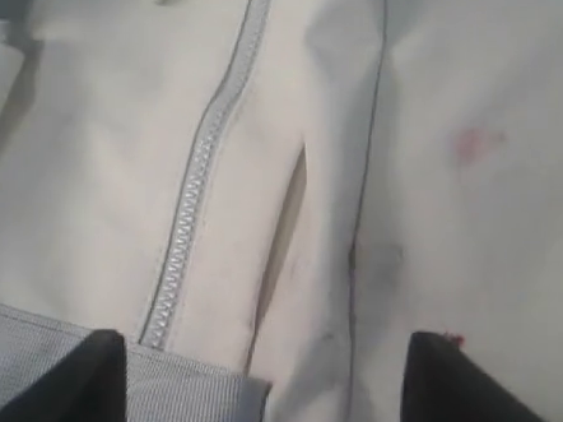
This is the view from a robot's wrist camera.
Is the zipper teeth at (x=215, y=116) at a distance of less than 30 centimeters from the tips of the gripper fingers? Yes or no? Yes
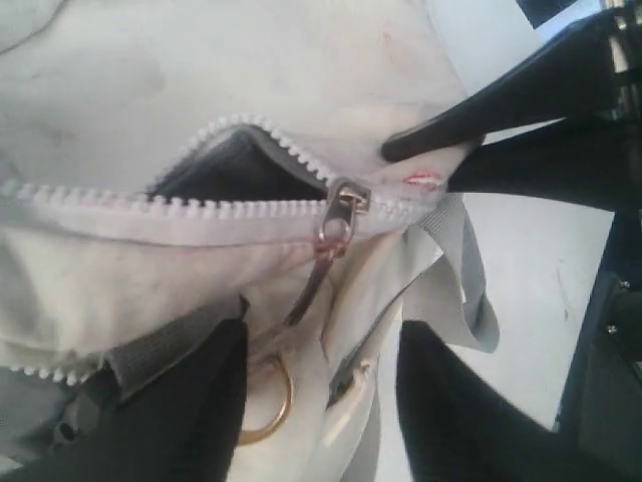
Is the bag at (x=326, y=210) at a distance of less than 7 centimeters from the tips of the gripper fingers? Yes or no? Yes
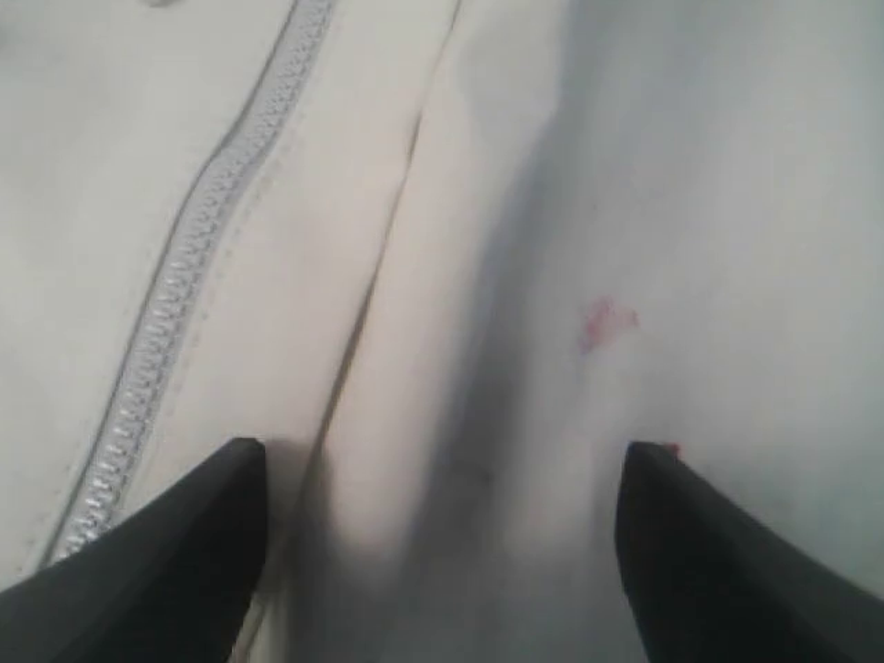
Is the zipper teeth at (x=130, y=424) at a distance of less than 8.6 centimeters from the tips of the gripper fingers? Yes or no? Yes
